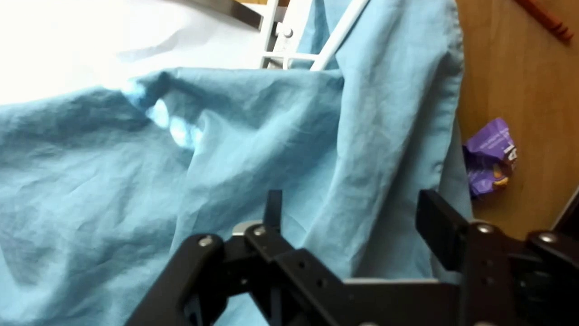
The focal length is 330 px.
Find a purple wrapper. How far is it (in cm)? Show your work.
Pixel: (489, 148)
Edges: (485, 126), (497, 189)
Span in pixels = sqrt((497 - 485)**2 + (189 - 126)**2) = 64 px
Real span ~ 5.2 cm
Depth = focal length * real span / span in pixels = 330 * 5.2 / 64 = 26.8 cm
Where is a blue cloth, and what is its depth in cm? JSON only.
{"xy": [143, 164], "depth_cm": 22.2}
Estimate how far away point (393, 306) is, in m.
0.086
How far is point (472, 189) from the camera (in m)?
0.268
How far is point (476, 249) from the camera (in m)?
0.102
